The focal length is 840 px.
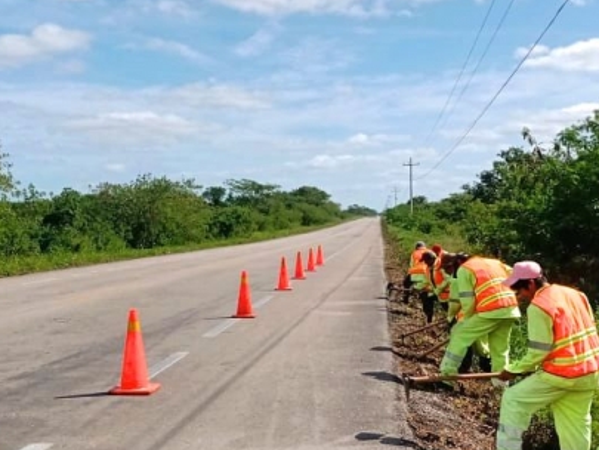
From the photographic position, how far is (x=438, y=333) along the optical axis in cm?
1272

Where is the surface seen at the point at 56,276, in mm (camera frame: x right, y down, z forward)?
(-7014, 1488, 24373)

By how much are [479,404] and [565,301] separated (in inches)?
107

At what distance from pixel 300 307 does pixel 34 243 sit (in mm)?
20354

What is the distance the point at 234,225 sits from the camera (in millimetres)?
72380

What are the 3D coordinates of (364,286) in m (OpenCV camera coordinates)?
(1.62, 1.54, 20.95)

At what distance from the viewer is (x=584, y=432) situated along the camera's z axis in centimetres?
593

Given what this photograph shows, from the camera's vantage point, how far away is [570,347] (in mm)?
5762

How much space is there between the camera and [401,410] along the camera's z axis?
7.28 metres

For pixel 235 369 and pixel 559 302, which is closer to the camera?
pixel 559 302

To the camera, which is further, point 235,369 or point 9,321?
point 9,321

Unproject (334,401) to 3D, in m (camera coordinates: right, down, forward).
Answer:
(0.32, 1.60, 7.55)

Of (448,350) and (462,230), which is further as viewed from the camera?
(462,230)

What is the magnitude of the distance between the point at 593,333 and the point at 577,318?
16 centimetres

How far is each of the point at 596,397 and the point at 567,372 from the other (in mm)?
2680

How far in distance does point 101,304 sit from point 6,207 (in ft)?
53.8

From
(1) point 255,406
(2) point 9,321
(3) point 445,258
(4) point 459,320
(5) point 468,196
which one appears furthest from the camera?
(5) point 468,196

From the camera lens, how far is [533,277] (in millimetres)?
6330

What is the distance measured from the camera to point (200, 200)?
59.9 m

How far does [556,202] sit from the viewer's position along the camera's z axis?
57.0ft

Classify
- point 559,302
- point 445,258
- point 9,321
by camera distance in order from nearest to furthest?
point 559,302, point 445,258, point 9,321

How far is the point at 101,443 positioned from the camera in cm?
605

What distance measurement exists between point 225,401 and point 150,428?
1108 mm
